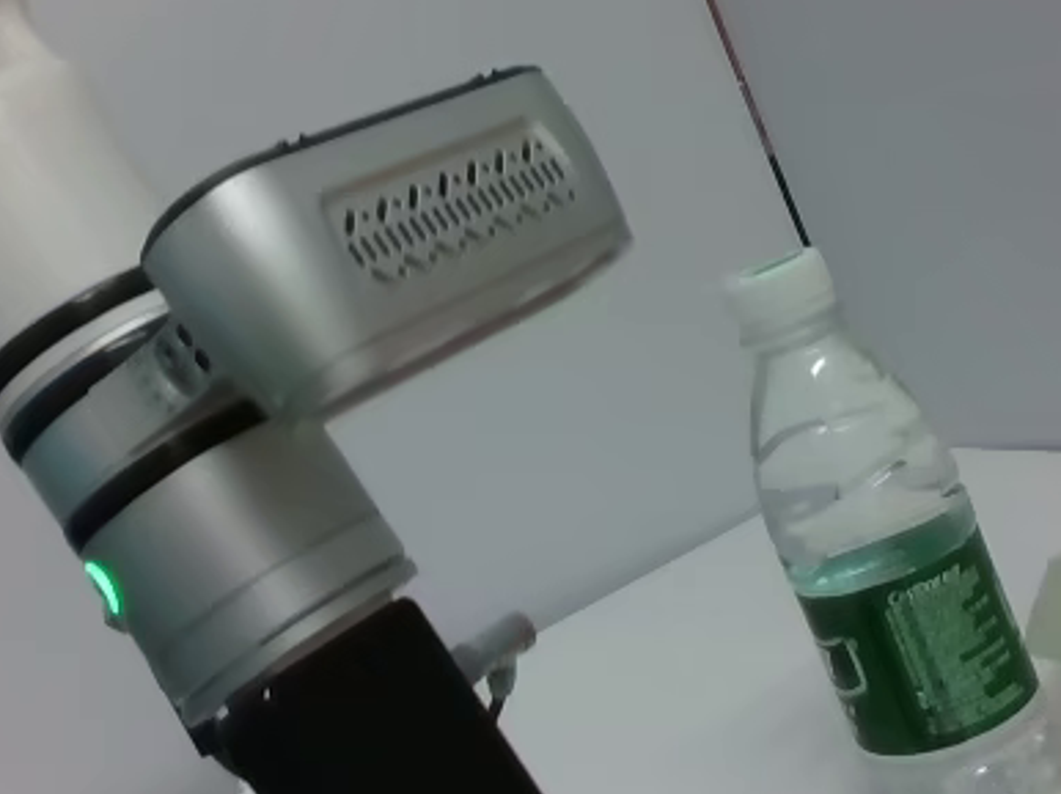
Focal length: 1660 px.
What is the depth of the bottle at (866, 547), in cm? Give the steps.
True size ≈ 5.7 cm
Edge pixels: (791, 578), (969, 505)
Size in pixels = √((969 − 791)² + (578 − 505)²) = 192 px
Depth = focal length × true size / size in pixels = 1660 × 5.7 / 192 = 49.3 cm
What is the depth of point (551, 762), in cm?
71.0
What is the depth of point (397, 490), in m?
0.888
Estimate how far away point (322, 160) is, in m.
0.308
